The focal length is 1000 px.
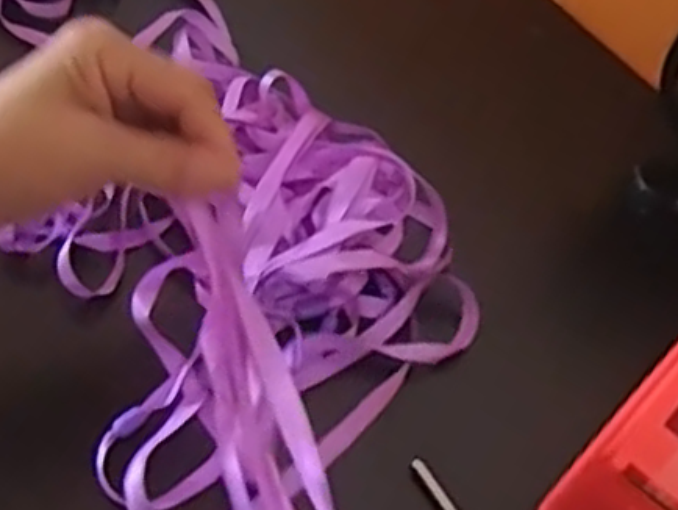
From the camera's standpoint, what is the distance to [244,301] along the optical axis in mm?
367

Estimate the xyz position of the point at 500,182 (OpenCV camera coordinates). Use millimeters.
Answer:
(143, -68, 932)

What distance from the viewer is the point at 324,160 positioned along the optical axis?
515 millimetres

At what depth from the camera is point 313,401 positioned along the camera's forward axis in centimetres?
47.8

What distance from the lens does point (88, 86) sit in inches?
14.41

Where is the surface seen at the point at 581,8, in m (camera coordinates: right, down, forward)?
(0.166, -0.171, 0.708)

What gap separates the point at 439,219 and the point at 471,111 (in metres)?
0.415

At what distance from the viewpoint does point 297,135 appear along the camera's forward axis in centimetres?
51.1

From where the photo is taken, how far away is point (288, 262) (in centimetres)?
47.5

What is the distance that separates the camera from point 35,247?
0.488m

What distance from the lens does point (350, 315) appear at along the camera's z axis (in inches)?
19.66

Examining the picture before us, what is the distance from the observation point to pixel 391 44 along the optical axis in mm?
909

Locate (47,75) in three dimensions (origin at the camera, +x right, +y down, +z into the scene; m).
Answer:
(-0.108, -0.066, 0.356)
